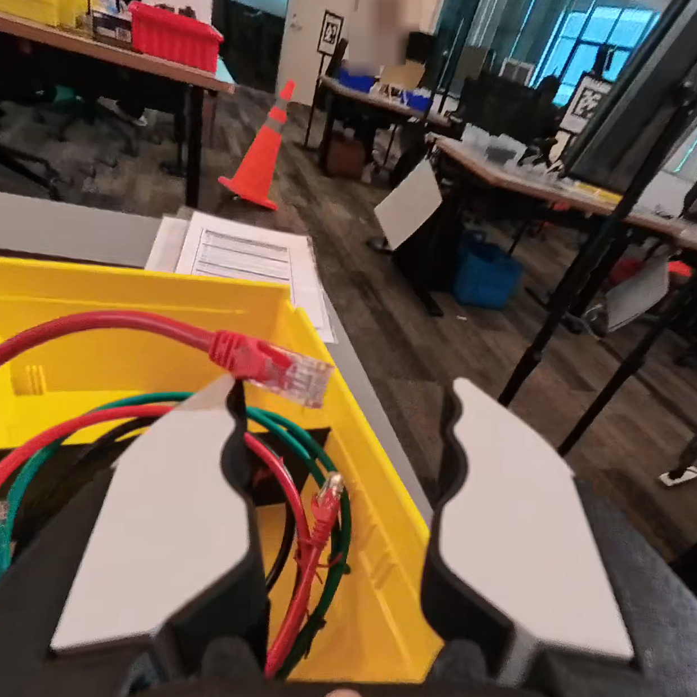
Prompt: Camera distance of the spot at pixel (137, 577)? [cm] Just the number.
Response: 6.6

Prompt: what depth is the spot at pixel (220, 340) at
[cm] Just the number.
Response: 11.9

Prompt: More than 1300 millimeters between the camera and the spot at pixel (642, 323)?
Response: Yes

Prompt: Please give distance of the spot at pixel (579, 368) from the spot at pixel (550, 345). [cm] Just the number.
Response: 21.5

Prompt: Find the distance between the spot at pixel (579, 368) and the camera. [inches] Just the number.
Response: 96.1

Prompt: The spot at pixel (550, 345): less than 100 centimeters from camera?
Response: No

